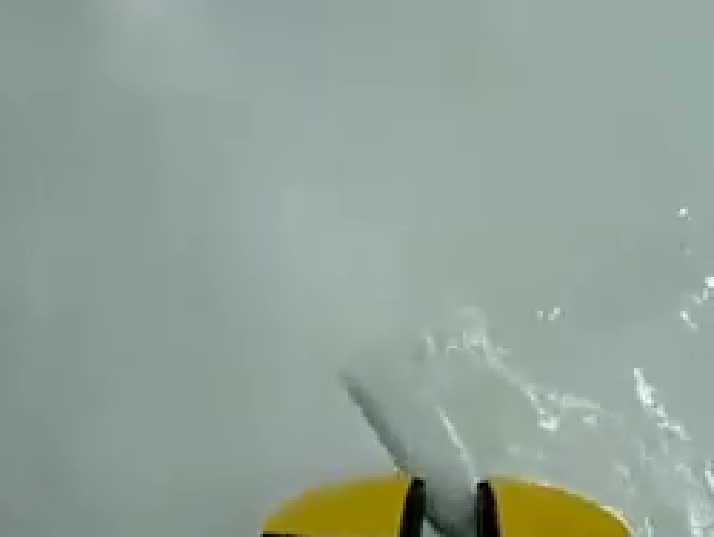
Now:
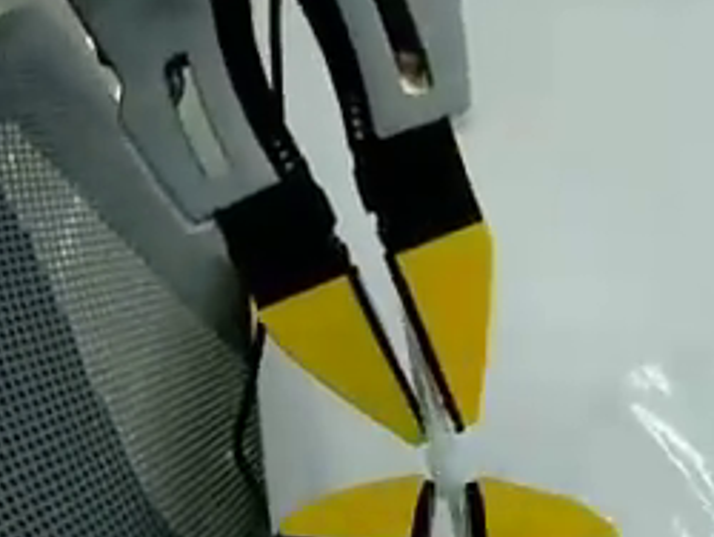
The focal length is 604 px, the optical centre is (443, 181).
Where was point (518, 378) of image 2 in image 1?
out of view
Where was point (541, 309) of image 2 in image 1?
out of view
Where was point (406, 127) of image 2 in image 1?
moved
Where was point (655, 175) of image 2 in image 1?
[192, 41]
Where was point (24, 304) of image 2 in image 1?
out of view
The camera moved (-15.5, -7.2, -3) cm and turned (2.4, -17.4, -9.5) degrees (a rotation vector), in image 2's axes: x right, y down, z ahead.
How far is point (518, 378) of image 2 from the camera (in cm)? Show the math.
Match in image 1: out of view, so can't triangulate
Estimated depth ~ 23.7 cm
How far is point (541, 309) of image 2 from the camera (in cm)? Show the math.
Match in image 1: out of view, so can't triangulate
Estimated depth ~ 26.7 cm
